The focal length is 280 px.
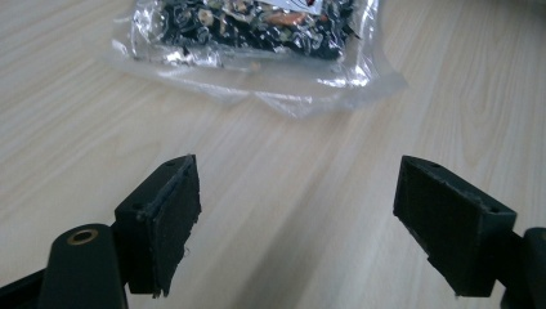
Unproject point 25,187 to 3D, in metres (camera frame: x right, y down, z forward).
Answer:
(-0.122, 0.016, 0.137)

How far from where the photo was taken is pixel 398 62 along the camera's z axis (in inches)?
8.67

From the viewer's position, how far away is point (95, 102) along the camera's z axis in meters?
0.166

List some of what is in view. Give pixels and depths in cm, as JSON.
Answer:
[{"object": "bag", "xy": [258, 32], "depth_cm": 20.1}]

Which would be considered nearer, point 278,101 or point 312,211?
point 312,211

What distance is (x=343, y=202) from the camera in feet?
0.507

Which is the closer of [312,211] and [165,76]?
[312,211]

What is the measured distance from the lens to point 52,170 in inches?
5.60

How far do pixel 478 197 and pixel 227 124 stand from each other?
0.441ft

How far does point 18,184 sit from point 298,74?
17.2cm

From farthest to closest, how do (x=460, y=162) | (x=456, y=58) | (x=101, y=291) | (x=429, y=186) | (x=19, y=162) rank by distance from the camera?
(x=456, y=58) > (x=460, y=162) > (x=19, y=162) > (x=429, y=186) > (x=101, y=291)

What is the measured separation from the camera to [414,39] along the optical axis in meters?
0.238

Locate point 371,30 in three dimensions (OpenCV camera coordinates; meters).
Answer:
(0.084, -0.106, 0.237)

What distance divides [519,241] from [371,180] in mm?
104

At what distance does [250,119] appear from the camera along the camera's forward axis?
0.175 metres

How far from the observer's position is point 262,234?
0.140 m

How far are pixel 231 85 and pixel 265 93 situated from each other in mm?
24

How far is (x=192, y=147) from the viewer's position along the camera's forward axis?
6.28 inches
